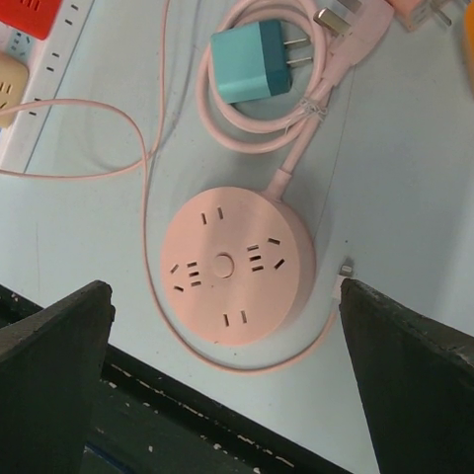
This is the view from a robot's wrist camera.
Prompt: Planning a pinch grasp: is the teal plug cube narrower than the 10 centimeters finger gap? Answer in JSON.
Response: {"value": true}

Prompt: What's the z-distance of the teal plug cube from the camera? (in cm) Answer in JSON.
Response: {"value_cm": 25.4}

